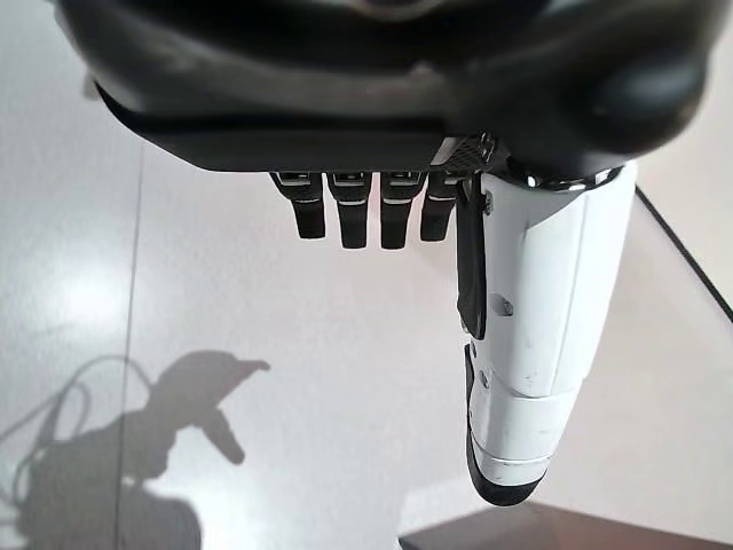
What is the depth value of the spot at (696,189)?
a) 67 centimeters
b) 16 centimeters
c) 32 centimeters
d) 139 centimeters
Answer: d
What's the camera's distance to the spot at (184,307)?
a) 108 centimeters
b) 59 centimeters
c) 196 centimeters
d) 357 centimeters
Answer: b
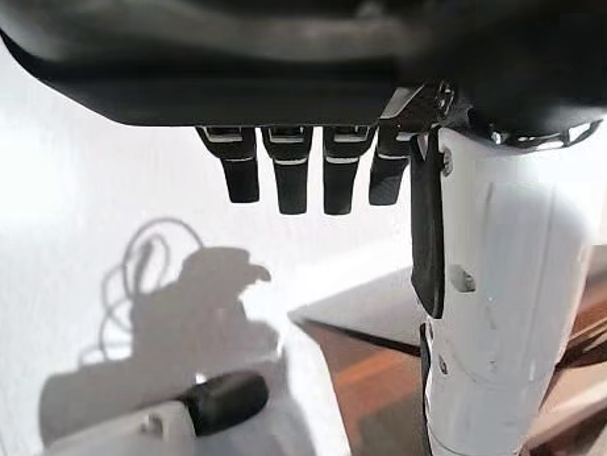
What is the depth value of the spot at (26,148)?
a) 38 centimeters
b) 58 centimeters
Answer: b
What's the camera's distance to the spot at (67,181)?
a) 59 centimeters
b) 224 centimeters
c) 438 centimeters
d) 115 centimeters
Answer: a
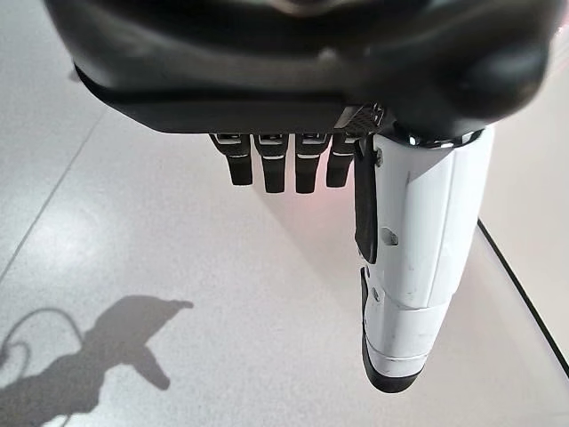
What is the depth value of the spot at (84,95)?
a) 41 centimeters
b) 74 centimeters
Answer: b
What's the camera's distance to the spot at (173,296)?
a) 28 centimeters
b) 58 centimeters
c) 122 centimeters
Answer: b
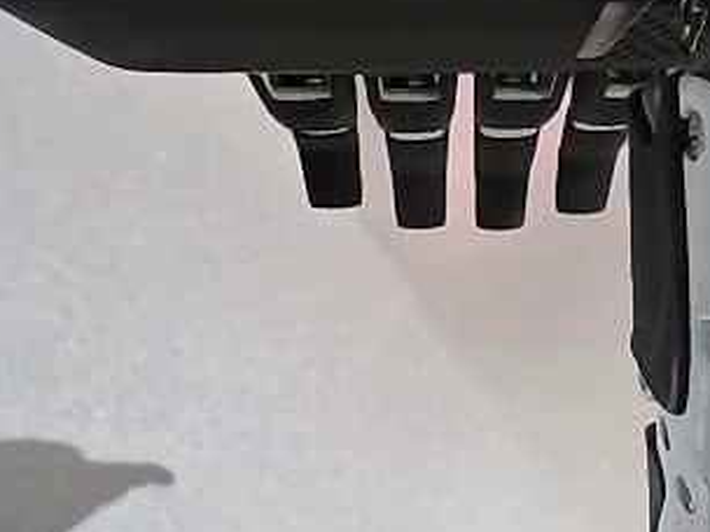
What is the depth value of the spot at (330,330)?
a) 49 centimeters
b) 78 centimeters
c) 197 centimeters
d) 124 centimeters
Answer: b
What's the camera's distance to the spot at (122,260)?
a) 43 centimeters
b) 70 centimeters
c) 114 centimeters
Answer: b
